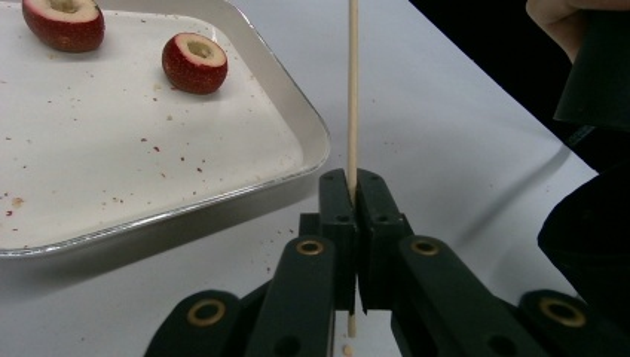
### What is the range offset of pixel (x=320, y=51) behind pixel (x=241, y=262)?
about 0.131 m

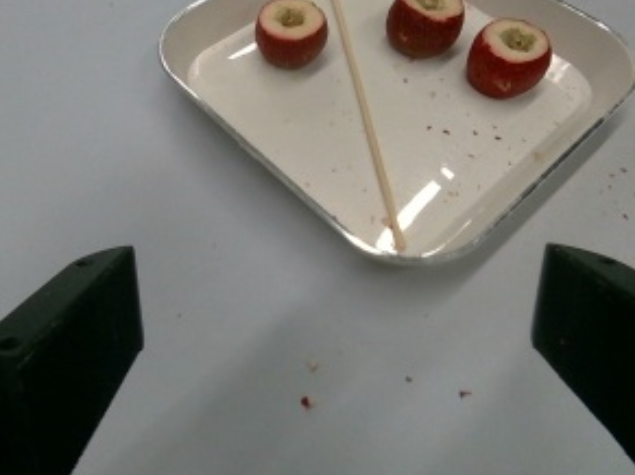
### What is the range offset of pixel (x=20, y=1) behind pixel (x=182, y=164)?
about 0.042 m

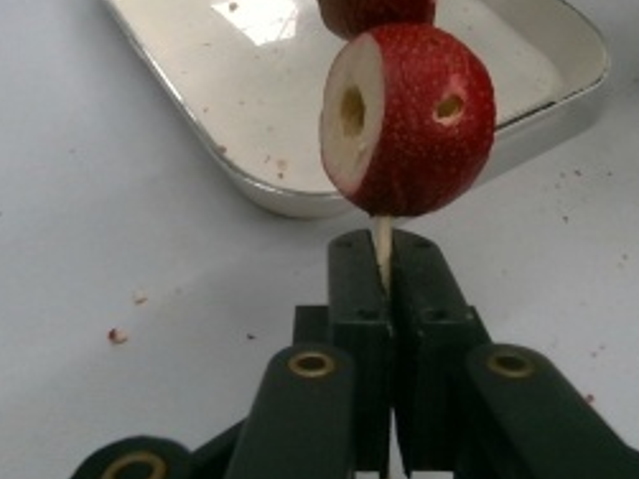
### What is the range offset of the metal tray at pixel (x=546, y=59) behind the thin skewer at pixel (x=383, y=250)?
about 0.120 m

